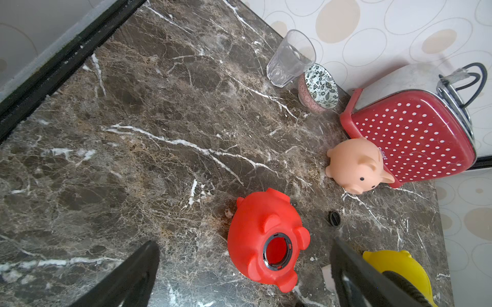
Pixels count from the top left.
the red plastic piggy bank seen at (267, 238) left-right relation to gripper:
right
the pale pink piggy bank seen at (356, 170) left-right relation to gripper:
right
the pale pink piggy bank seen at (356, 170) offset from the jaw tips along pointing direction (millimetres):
245
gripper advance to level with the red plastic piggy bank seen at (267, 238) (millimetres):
86
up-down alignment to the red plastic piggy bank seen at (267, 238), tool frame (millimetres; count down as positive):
99
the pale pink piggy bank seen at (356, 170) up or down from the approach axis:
down
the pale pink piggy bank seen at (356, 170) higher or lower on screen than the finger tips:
higher
